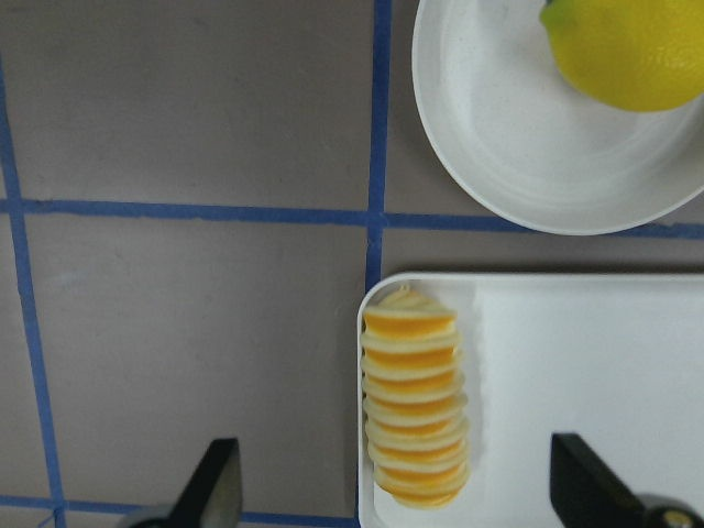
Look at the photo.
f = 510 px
The z-distance from the camera to the spot at pixel (x=180, y=417) is 14.7 inches.
In this image, the depth of the spot at pixel (x=171, y=123) is roughly 12.5 inches.
How much farther the spot at pixel (x=592, y=360) is than the spot at pixel (x=424, y=56) from the camera: 2.5 inches.
Looking through the camera, the spot at pixel (x=474, y=394) is about 14.0 inches away.
The z-distance from the camera to the spot at pixel (x=130, y=312) is 13.9 inches.
